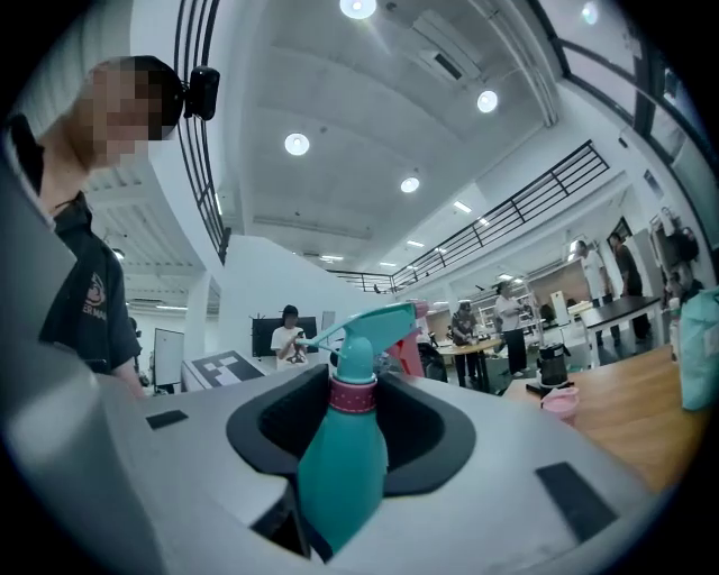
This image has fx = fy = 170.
> Let me check the distance from the surface at column 367, row 201 to the pink collar at column 352, row 395.
Approximately 4.7m
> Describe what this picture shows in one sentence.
A fisheye view shows a teal spray bottle held in a gripper inside a bright, high-ceilinged workspace with several people around.
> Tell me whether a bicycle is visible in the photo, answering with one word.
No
> Pick the farther one: the pink collar at column 352, row 395 or the surface at column 316, row 186.
The surface at column 316, row 186
> How much distance separates the camera from the surface at column 263, row 207?
Approximately 3.9m
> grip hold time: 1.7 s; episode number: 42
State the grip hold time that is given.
The grip hold time is 1.7 s.
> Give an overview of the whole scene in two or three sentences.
The camera looks out over a gripper with black pads around a teal spray bottle, and a person in a dark shirt with a blurred face stands close by on the left. Behind them is a large white room with round ceiling lights, dark railings along an upper level, and several people standing near tables. A wooden tabletop on the right holds a few items, including a pink container.
